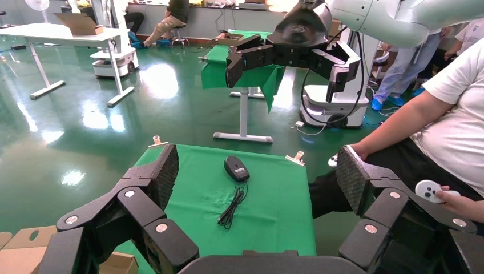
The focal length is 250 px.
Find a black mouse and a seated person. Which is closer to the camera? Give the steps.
Black mouse: pixel (237, 168), depth: about 83.1 cm
Seated person: pixel (451, 131), depth: about 59.1 cm
Depths: 59.1 < 83.1
Closer: seated person
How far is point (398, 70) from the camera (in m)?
2.309
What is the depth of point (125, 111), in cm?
241.3
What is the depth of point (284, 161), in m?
0.921
